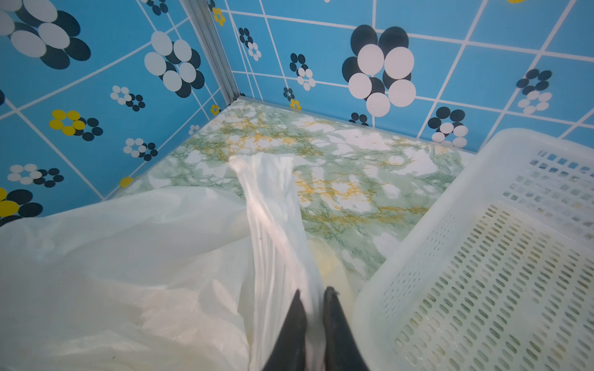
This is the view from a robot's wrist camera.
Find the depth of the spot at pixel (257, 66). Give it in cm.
Close to 57.1 centimeters.

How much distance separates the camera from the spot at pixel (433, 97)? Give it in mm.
410 millimeters or so.

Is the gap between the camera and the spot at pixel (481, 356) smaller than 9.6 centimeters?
no

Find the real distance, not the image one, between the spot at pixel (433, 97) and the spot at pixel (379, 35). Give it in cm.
Roughly 15.4 centimeters.

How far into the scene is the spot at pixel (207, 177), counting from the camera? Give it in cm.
I'd estimate 44.1 centimeters.

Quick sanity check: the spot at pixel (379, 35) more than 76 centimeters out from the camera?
no

